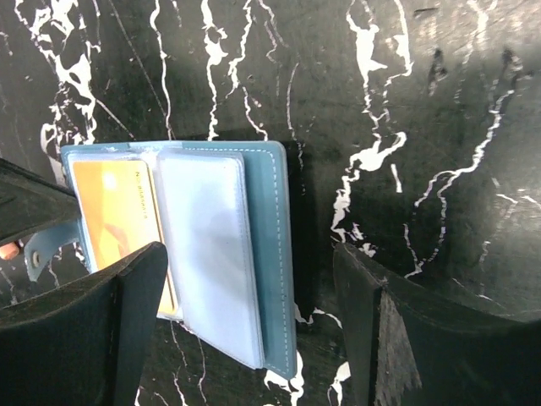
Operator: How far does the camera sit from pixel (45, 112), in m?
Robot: Its depth is about 0.220 m.
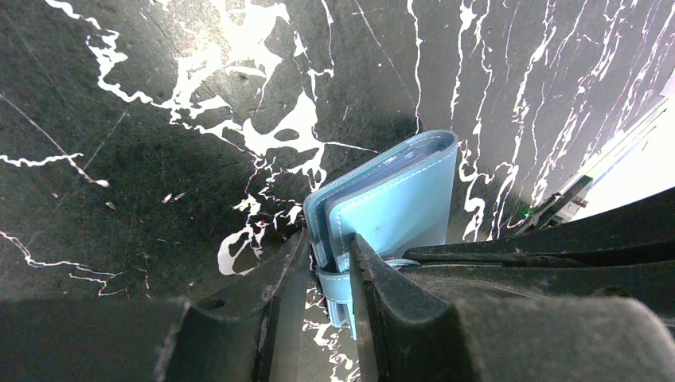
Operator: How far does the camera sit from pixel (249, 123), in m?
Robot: Its depth is about 0.108 m.
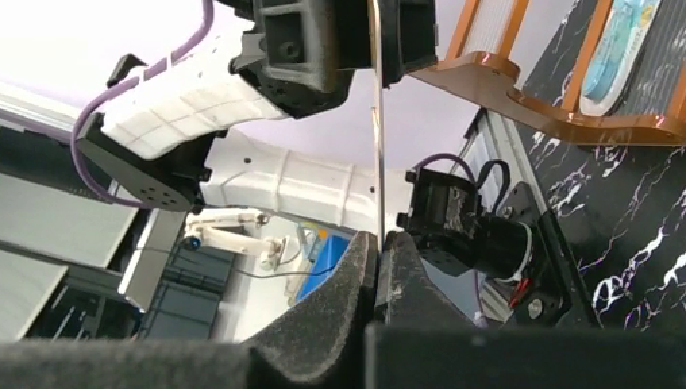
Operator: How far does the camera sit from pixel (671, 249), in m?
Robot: Its depth is about 0.405 m.
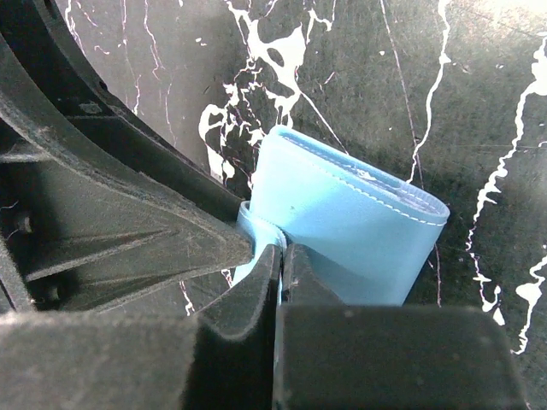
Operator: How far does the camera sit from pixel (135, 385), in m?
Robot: Its depth is about 0.030 m.
